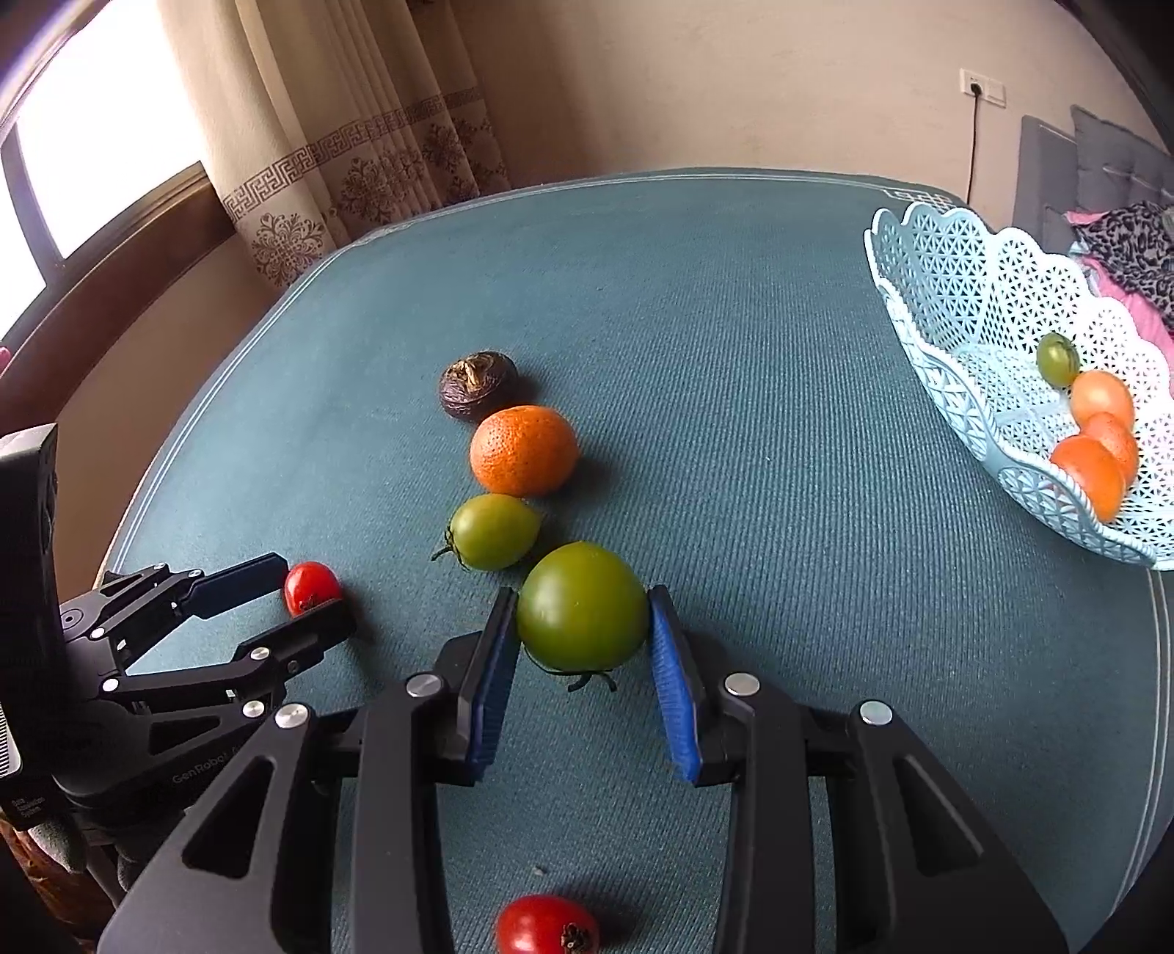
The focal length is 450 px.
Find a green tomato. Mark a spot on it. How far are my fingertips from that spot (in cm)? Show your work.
Where the fingertips would meet: pixel (586, 608), depth ≈ 12.9 cm
Green tomato: pixel (580, 604), depth ≈ 10.1 cm
Ahead = object depth - fingertip depth = 10.1 - 12.9 = -2.8 cm
Right of the fingertips ≈ -0.2 cm
Down from the fingertips ≈ -0.9 cm
Distance = √(ahead² + right² + down²) = √((-2.8)² + (-0.2)² + (-0.9)²) = 2.9 cm
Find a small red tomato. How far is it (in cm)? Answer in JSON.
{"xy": [312, 584], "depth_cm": 15.4}
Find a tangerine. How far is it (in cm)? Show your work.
Position in the image: (523, 452)
Edges: (469, 450), (578, 450)
Size in pixels = 578 - 469 = 109 px
Actual size ≈ 3.9 cm
Distance = focal length · actual size / size in pixels = 450 · 3.9 / 109 = 16.1 cm
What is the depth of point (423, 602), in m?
0.162
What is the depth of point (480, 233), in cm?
37.5
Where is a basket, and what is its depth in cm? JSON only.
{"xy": [931, 256], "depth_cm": 16.1}
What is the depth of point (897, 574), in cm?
12.3
